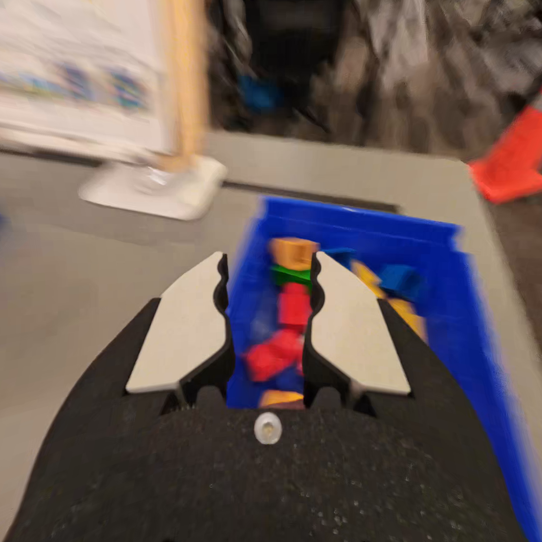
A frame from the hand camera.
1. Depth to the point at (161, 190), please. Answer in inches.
About 16.7 in from the camera.
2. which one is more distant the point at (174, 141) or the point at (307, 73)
That would be the point at (307, 73).
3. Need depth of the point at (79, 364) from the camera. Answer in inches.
It's roughly 10.8 in from the lens.
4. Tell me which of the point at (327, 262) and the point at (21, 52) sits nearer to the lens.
Pretty sure it's the point at (327, 262).
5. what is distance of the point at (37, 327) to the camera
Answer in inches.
The point at (37, 327) sits about 11.9 in away.
